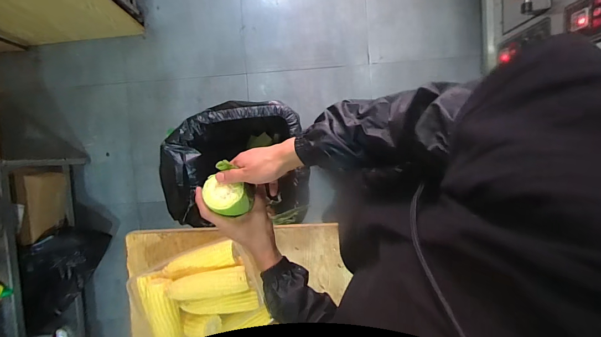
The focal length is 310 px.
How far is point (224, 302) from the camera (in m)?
0.693
